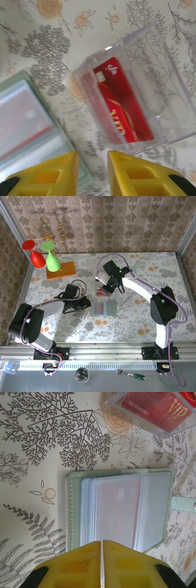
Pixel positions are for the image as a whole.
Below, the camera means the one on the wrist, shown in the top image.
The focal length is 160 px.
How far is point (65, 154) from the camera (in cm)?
8.6
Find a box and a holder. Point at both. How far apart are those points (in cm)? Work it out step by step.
Box: pixel (171, 98), depth ≈ 19.7 cm
Holder: pixel (12, 130), depth ≈ 18.2 cm
Difference across the image ≈ 19.4 cm
Depth difference = 19.7 − 18.2 = 1.5 cm
Total distance = √(difference across the image² + depth difference²) = √(19.4² + 1.5²) = 19.5 cm
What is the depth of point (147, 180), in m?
0.060
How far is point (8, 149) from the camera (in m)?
0.183
